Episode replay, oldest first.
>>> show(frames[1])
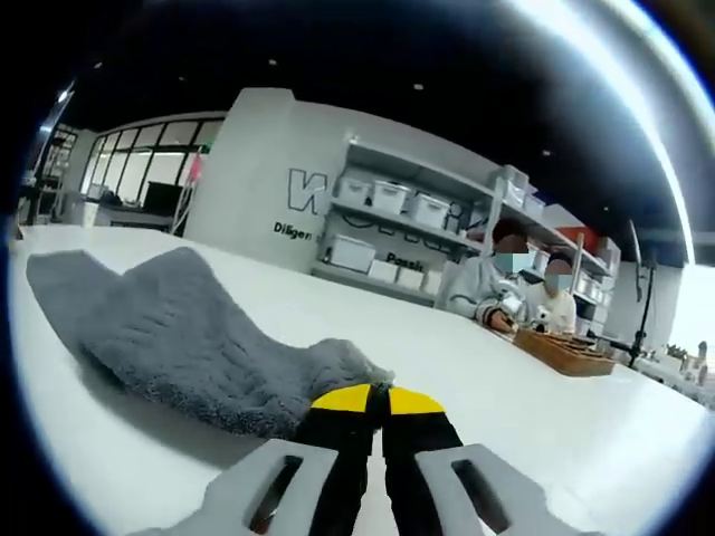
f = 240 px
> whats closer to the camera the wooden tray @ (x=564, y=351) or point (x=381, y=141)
the wooden tray @ (x=564, y=351)
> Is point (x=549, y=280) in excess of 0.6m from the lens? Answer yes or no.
yes
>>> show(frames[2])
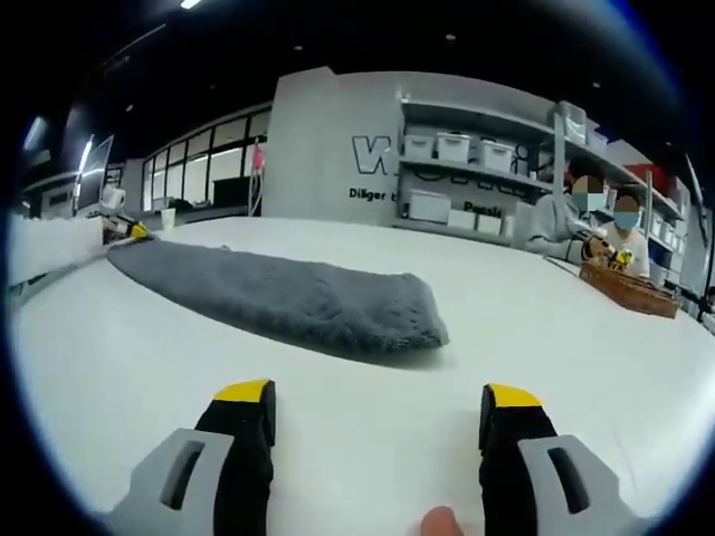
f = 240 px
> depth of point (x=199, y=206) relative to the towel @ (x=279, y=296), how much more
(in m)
2.36m
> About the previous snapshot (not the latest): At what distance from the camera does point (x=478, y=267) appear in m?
1.14m
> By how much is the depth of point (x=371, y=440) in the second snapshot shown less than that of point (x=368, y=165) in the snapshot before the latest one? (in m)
2.23m
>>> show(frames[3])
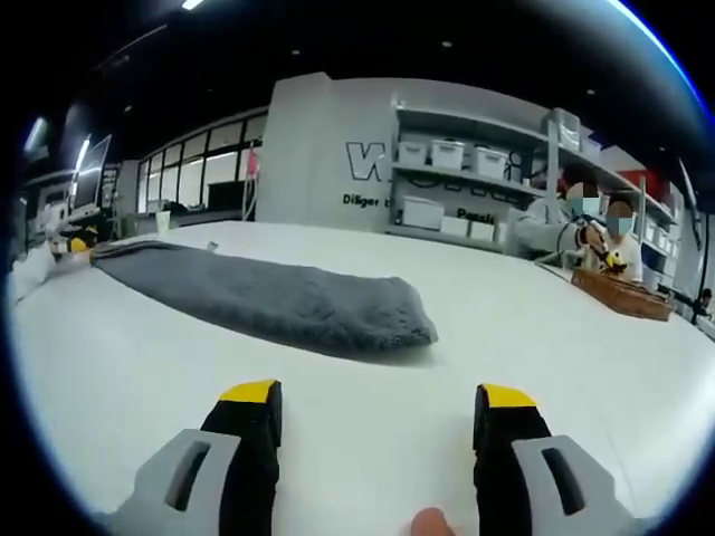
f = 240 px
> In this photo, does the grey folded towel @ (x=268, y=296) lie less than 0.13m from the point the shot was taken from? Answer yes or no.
no
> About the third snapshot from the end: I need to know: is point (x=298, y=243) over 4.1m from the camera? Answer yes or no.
no
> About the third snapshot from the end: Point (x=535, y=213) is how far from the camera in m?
2.15m
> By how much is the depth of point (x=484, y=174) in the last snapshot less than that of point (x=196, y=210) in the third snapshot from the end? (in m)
0.47m
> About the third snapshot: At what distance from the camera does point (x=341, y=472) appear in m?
0.08m
